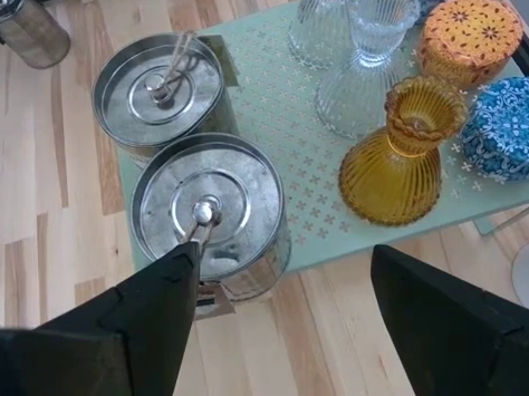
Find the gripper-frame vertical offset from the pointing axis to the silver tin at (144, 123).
You'd move 0.9 inches up.
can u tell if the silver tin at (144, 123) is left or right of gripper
Confirmed: left.
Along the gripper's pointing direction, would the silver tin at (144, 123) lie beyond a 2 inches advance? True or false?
True
